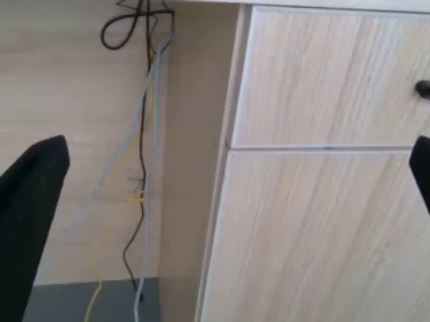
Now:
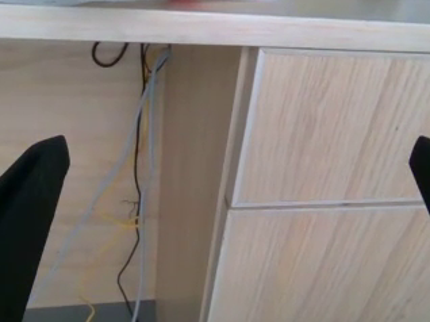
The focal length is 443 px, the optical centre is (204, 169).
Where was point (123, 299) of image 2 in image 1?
[129, 276]
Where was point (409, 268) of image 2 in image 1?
[387, 212]
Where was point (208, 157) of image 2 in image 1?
[211, 111]
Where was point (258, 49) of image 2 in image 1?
[252, 6]
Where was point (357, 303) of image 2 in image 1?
[343, 246]
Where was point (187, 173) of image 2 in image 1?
[191, 135]
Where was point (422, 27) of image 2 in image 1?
out of view
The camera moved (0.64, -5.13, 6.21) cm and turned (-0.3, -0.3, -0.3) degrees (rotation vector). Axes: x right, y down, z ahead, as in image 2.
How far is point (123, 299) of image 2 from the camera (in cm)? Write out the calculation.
Match in image 1: (129, 276)
Lens distortion: small
Without the rotation = (129, 276) rotated by (0.3, 0.3, 0.3) degrees = (131, 273)
Disparity in y = 273 - 299 = -26 px
Pixels from centre = 273 - 169 = 104 px
Depth = (focal length * move down - pixels from centre * move ahead) / disparity = (443 * (-5.13) - 104 * 6.21) / (-26) = (-2272.59 - 645.84) / (-26) = -2918.43 / (-26) = 112.2 cm
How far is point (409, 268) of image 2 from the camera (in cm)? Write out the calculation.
Match in image 1: (387, 212)
Lens distortion: small
Without the rotation = (387, 212) rotated by (0.3, 0.3, 0.3) degrees = (389, 211)
Disparity in y = 211 - 268 = -57 px
Pixels from centre = 211 - 169 = 42 px
Depth = (focal length * move down - pixels from centre * move ahead) / disparity = (443 * (-5.13) - 42 * 6.21) / (-57) = (-2272.59 - 260.82) / (-57) = -2533.41 / (-57) = 44.4 cm
